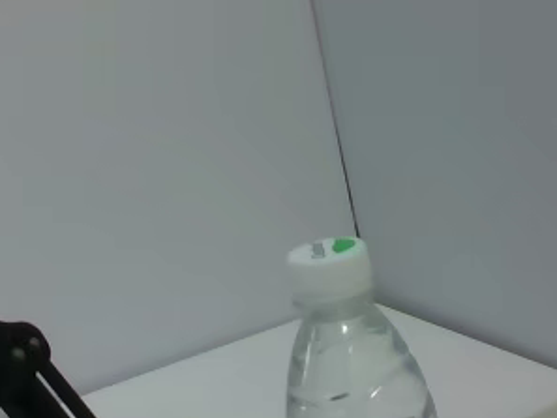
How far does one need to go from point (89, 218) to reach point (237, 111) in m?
0.145

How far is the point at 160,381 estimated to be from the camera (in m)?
0.859

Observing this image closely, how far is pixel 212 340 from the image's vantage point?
910mm

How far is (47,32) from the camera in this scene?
815 mm

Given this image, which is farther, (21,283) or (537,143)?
(21,283)

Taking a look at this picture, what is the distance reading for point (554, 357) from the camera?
0.744 metres

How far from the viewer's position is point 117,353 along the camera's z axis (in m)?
0.877

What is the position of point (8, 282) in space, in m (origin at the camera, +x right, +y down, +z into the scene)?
(-0.200, 0.054, 0.831)

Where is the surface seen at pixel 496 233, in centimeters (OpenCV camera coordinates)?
(14.4, 1.6, 76.4)

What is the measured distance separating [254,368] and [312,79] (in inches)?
9.36

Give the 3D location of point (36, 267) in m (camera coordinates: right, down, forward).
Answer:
(-0.180, 0.043, 0.838)

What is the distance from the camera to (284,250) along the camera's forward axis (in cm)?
92.8

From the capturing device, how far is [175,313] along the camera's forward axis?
894 millimetres

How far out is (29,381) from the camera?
39.7cm

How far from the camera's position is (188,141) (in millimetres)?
876

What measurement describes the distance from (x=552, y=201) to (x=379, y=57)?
0.645 feet

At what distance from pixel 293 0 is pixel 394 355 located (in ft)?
1.663

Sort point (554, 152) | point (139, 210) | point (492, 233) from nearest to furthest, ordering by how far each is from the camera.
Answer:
point (554, 152), point (492, 233), point (139, 210)

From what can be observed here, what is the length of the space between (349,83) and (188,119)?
129mm

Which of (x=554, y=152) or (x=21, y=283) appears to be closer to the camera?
(x=554, y=152)

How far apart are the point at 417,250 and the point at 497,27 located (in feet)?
0.732

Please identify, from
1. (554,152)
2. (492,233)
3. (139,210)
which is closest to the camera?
(554,152)
